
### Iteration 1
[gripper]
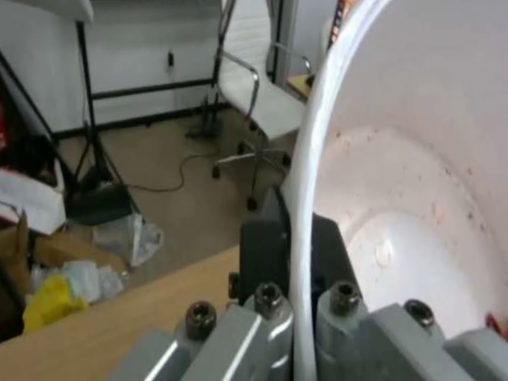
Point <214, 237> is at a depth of 2.10 metres.
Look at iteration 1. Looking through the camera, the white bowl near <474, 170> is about 0.23 metres away.

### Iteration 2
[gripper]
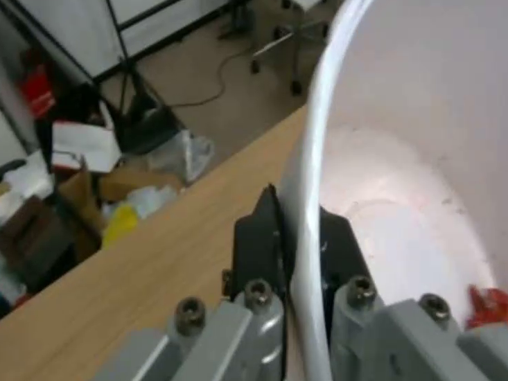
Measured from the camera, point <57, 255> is 0.86 metres away.
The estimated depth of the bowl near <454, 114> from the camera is 0.22 metres.
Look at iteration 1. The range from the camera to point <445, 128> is 0.22 metres.
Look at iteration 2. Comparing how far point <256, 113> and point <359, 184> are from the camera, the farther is point <256, 113>.
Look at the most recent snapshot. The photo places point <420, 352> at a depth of 0.07 metres.
